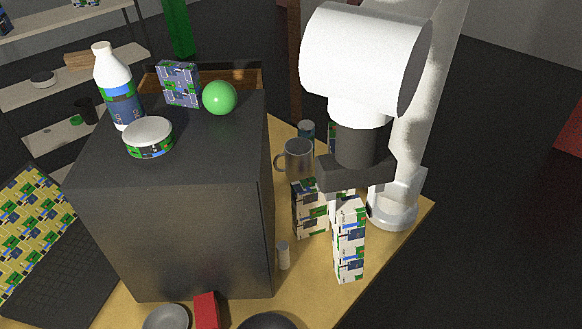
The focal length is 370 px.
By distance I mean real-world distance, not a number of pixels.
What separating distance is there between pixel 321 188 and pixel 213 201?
7.97 inches

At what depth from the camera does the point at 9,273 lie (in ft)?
2.841

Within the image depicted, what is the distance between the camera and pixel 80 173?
0.615 metres

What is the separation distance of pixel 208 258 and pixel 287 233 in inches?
11.62

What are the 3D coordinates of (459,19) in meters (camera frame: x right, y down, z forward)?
(0.298, -0.257, 0.654)

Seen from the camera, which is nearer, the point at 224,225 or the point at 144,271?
the point at 224,225

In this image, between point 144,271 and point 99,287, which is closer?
point 144,271

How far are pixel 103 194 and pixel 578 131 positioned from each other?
2.315 metres

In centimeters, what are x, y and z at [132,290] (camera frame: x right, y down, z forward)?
(-34.9, 27.8, 81.5)

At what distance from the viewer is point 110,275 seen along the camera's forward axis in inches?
35.31

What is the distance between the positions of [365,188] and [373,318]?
633 millimetres

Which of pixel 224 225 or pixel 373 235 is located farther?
pixel 373 235

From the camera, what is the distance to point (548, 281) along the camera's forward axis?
1521 millimetres

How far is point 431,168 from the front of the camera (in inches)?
79.47

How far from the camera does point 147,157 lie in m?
0.631

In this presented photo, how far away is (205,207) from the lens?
0.627m

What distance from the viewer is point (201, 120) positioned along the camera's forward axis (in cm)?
71.4

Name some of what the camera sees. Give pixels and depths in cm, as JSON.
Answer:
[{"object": "can", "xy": [149, 137], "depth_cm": 62.4}, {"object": "laptop", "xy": [48, 256], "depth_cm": 94.1}, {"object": "box", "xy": [348, 238], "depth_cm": 60.1}, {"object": "bottle", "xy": [117, 86], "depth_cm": 63.3}]
